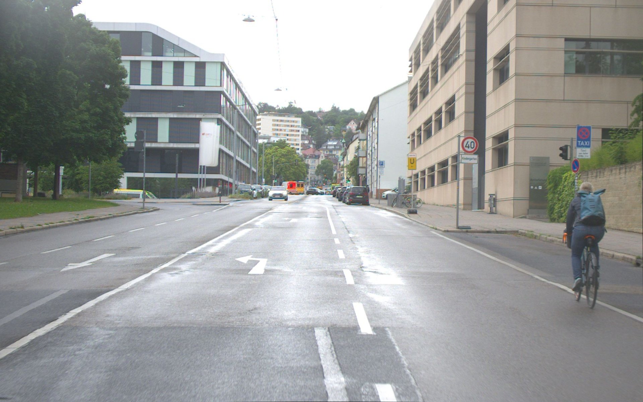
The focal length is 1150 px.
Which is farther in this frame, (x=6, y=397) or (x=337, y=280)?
(x=337, y=280)

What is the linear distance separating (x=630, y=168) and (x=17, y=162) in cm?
5225

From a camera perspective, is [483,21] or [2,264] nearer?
[2,264]

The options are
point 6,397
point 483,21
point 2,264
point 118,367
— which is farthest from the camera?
point 483,21

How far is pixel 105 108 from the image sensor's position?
72.9 meters

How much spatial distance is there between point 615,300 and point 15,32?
43.1 meters

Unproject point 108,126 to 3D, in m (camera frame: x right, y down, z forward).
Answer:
(-13.57, -4.50, 73.62)

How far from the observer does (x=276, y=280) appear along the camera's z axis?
17852 mm

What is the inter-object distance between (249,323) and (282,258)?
10.6 meters

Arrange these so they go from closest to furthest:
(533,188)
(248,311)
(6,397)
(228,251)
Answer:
1. (6,397)
2. (248,311)
3. (228,251)
4. (533,188)

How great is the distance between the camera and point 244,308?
44.8 ft

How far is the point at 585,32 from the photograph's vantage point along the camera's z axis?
5390 cm

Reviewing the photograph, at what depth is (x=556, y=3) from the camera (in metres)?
53.9

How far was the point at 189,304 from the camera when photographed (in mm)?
14018

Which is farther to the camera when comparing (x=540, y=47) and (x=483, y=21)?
(x=483, y=21)

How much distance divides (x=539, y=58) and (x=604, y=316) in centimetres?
4150

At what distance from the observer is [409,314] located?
13409 millimetres

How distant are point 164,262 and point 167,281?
4.16 metres

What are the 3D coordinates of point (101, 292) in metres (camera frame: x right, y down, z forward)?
(-2.93, 1.28, 15.44)

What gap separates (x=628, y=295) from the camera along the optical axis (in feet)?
55.9

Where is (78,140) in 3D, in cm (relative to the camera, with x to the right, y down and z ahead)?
(-1522, -354, 7243)

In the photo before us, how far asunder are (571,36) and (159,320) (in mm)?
44353

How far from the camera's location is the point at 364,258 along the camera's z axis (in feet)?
76.3
